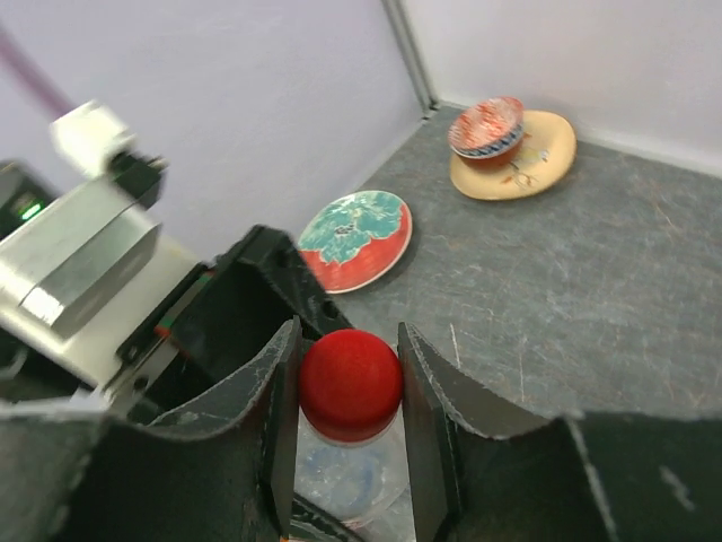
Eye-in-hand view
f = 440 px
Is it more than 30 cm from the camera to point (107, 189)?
No.
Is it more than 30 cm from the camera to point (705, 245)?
Yes.
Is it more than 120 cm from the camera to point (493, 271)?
No.
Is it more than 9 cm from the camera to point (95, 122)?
Yes.
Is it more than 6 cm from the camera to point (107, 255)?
Yes.
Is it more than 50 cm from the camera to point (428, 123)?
Yes.
